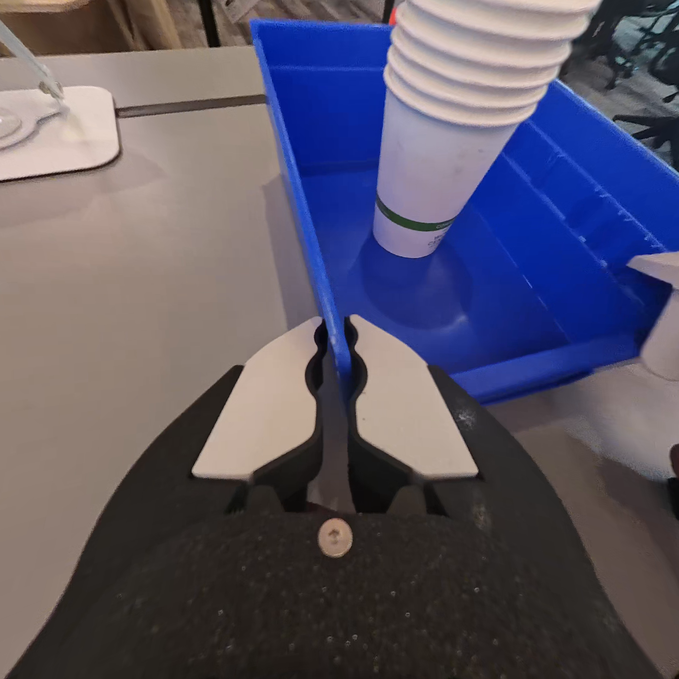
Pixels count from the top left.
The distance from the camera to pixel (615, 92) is 226 centimetres.
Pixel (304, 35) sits 22 centimetres from the camera.
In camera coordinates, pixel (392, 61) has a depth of 15 centimetres.
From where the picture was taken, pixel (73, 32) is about 98 centimetres away.
